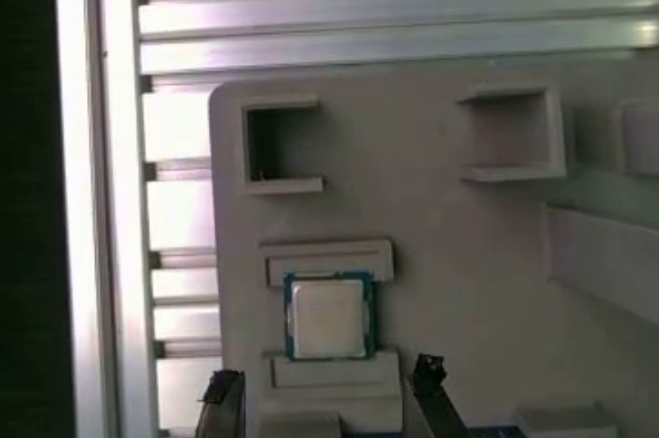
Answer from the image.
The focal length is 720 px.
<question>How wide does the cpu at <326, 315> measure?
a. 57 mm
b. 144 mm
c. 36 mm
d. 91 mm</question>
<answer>c. 36 mm</answer>
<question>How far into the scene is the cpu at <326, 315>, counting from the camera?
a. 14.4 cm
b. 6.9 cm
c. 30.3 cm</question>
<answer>c. 30.3 cm</answer>
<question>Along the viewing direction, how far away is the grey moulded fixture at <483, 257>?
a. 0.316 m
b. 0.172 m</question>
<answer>a. 0.316 m</answer>
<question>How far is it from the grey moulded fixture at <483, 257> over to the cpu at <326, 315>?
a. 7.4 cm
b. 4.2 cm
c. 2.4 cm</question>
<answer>a. 7.4 cm</answer>
